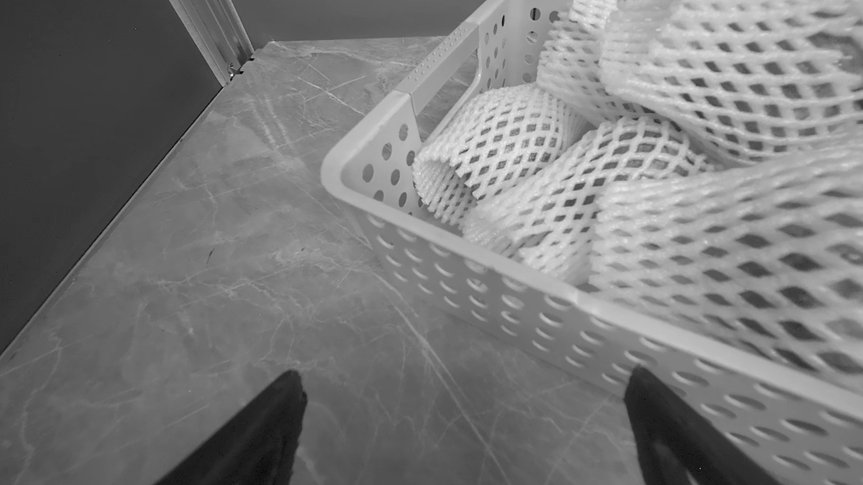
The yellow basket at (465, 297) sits 4.5 cm from the gripper's fingertips.
